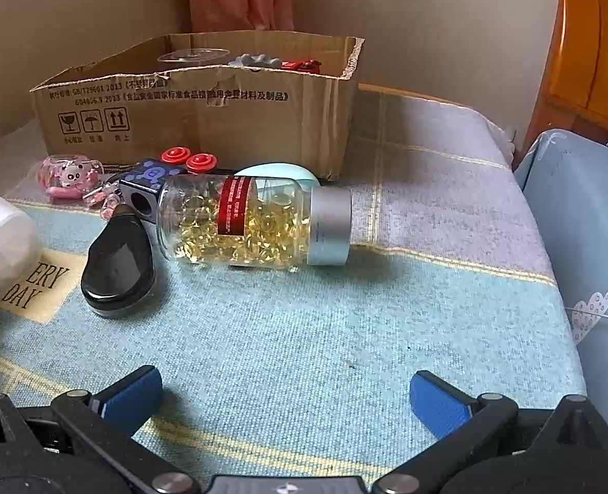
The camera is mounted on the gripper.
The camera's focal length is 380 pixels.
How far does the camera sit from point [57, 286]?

About 0.18 m

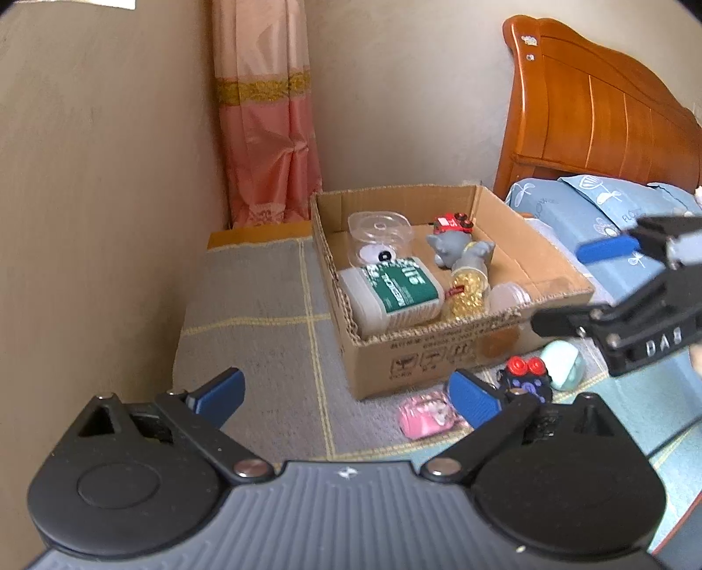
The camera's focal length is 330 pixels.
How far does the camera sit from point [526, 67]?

About 0.75 m

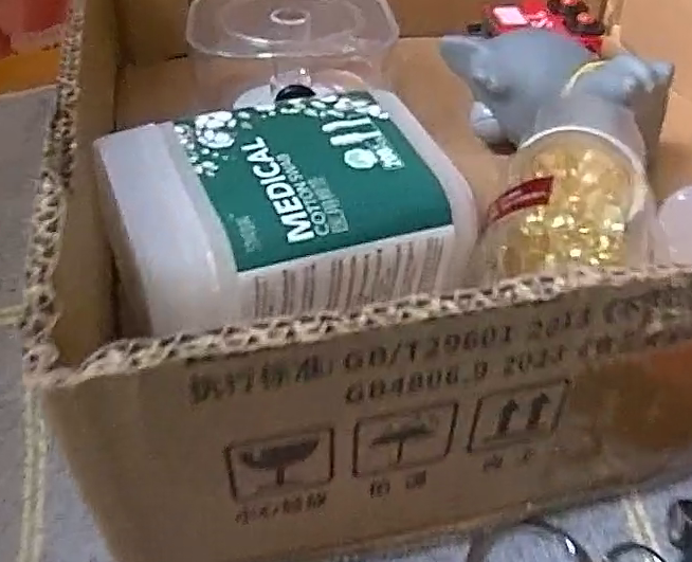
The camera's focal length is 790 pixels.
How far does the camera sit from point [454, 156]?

About 0.27 m

